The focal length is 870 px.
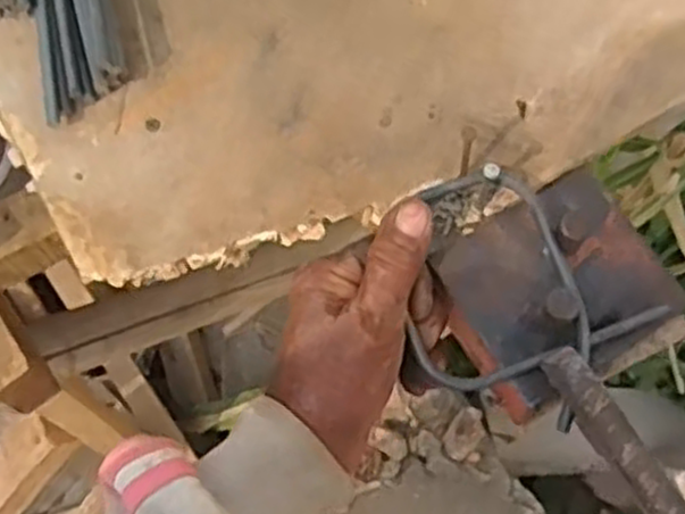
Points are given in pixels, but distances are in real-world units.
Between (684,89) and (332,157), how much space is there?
0.620 feet

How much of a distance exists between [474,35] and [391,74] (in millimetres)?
51

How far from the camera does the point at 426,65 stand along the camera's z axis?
1.537 feet

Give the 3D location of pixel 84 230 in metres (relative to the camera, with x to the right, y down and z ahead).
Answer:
(-0.130, -0.013, 0.441)

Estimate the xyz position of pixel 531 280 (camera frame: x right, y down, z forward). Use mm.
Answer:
(94, 12, 433)

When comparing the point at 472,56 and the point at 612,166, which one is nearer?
the point at 472,56

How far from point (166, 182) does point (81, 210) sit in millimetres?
45

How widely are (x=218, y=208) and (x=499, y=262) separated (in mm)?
145

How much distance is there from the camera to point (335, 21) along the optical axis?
47.7 cm

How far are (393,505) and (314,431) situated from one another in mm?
1015

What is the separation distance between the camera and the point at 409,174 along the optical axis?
0.446 m

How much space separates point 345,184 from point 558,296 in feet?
0.399

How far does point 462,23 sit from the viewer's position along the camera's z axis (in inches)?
18.76

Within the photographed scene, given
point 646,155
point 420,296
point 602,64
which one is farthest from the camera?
point 646,155

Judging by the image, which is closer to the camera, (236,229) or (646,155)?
(236,229)

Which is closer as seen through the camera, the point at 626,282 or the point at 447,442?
the point at 626,282

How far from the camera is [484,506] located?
1.363 meters

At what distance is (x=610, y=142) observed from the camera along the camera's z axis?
17.75 inches

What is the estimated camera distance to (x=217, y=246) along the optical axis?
436 mm

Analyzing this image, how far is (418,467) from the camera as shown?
4.470 ft

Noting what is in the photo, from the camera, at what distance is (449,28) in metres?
0.476

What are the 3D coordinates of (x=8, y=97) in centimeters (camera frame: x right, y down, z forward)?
(-17.9, -8.6, 46.9)

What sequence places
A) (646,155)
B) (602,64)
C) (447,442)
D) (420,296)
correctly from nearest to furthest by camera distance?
(420,296) < (602,64) < (646,155) < (447,442)
